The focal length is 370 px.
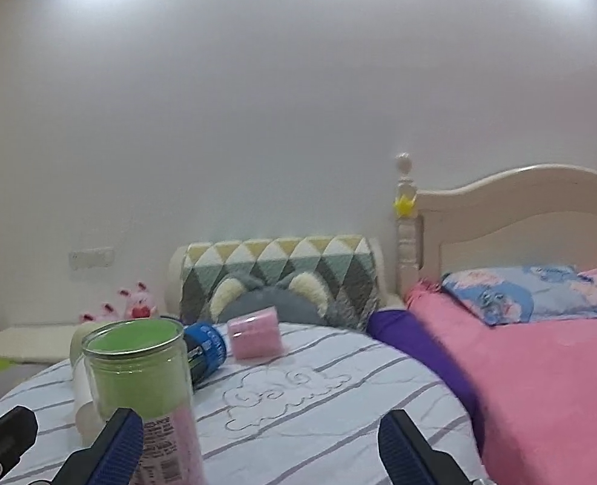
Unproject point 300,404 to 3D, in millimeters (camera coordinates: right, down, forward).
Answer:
(3, 162, 352)

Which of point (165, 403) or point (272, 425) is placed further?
point (272, 425)

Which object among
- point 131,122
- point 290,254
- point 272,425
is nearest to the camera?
point 272,425

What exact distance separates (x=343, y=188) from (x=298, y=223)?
0.211m

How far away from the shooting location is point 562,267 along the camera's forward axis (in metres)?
1.307

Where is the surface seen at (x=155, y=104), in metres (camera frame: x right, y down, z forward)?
(-0.553, -0.584, 1.371)

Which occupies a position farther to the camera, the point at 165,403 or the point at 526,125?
the point at 526,125

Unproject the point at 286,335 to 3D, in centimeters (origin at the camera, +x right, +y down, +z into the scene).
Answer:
(-1.8, 14.2, 56.4)

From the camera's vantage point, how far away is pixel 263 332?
47.8cm

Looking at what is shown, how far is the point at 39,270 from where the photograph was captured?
4.837 feet

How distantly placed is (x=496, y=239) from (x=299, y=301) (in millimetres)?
852

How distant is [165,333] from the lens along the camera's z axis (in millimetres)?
212

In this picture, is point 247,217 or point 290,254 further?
point 247,217

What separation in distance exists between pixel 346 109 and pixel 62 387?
1.283 metres

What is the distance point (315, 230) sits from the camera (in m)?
1.405

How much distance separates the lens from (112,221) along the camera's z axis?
1433 millimetres

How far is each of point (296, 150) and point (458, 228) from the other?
0.672 m

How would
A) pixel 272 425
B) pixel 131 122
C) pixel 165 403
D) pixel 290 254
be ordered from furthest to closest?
pixel 131 122, pixel 290 254, pixel 272 425, pixel 165 403

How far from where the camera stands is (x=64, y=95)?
1.372 m

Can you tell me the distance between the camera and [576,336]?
2.693 ft

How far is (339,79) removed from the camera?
1340 mm

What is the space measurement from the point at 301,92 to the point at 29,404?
131.5 cm

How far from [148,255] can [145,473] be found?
1.361 metres
